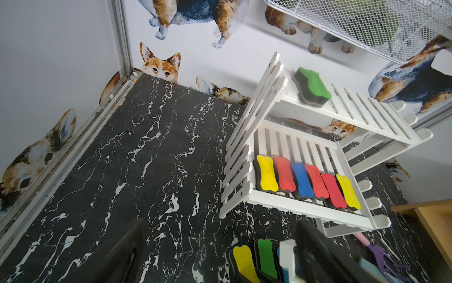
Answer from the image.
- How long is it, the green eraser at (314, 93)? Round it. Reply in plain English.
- Roughly 7 cm at its longest.
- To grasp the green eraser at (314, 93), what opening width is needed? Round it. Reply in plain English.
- I'd estimate 4 cm.
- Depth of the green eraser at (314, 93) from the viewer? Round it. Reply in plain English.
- The camera is 23 cm from the green eraser at (314, 93).
